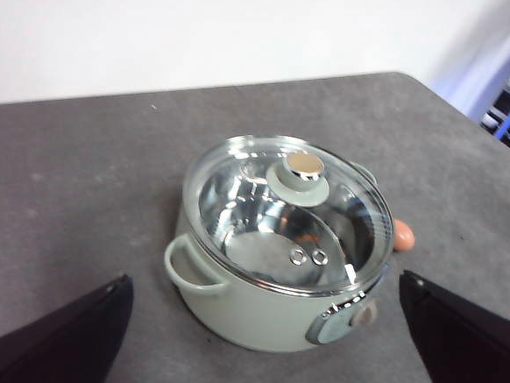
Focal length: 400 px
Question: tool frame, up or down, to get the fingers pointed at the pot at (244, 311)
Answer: Down

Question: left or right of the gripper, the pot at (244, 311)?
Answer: Left

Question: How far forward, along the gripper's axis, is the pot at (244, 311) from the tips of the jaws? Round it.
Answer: Roughly 21 cm

